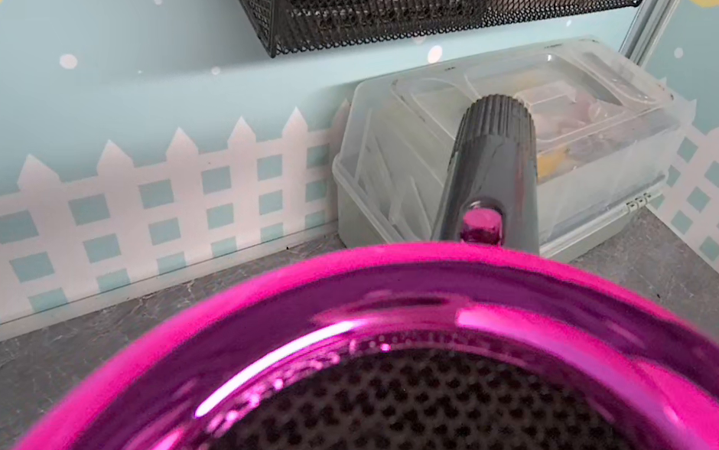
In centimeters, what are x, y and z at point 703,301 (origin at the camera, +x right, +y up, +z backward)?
(48.9, -10.2, -66.9)

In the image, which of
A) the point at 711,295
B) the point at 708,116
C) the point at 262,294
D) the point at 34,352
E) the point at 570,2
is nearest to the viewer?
the point at 262,294

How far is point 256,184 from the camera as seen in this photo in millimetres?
614

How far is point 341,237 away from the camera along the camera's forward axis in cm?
65.6

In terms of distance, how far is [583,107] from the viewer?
56.1 centimetres

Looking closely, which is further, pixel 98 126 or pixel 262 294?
pixel 98 126

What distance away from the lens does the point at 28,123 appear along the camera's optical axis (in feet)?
1.508

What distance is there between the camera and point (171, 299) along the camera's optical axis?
22.73 inches

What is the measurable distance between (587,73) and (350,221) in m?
0.337

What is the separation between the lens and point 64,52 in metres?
0.440

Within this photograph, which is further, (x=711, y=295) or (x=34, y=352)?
(x=711, y=295)

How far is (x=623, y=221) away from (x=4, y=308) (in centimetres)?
74.7

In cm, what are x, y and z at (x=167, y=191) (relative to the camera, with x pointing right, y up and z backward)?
(-19.3, 3.1, -56.3)

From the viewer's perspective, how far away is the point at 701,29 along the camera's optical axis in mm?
708

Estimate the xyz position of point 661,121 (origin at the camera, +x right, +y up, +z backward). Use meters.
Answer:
(0.366, 0.117, -0.583)

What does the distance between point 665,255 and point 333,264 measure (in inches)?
31.74

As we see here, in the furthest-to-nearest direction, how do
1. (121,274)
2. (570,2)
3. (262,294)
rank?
1. (121,274)
2. (570,2)
3. (262,294)

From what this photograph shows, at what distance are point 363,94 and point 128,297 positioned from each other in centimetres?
32.4

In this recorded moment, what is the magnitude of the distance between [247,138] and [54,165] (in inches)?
6.79

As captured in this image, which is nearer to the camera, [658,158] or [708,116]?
[658,158]

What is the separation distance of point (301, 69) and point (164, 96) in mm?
135

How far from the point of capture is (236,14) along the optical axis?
19.01 inches

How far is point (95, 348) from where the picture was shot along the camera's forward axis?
0.531 meters
